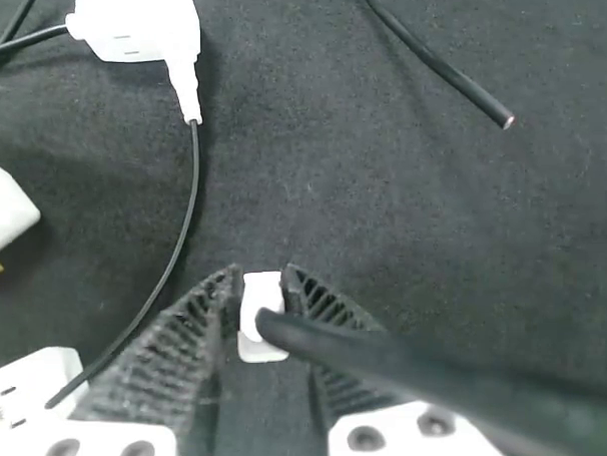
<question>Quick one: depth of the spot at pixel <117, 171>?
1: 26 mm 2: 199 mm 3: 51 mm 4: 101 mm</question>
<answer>2: 199 mm</answer>
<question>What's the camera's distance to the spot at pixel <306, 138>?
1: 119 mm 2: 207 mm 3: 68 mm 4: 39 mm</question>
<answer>2: 207 mm</answer>
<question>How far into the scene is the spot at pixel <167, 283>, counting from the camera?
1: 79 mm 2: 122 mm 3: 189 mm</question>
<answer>3: 189 mm</answer>
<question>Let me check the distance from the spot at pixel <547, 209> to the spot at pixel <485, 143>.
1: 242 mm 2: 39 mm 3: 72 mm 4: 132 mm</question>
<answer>2: 39 mm</answer>
